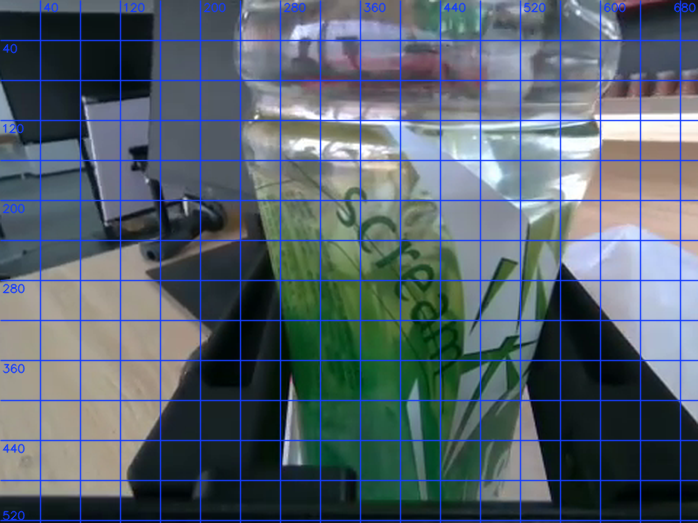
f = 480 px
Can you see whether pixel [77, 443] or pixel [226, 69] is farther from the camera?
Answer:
pixel [226, 69]
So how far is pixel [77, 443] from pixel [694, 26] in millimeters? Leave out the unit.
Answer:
1938
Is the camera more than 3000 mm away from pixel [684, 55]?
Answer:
no
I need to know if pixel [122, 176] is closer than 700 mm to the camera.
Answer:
no
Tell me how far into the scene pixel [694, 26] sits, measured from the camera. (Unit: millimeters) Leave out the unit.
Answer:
1463
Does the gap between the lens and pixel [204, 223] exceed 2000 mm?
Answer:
no
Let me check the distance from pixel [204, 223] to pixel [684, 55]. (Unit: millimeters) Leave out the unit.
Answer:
1664
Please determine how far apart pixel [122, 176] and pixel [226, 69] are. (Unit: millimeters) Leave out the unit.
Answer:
637
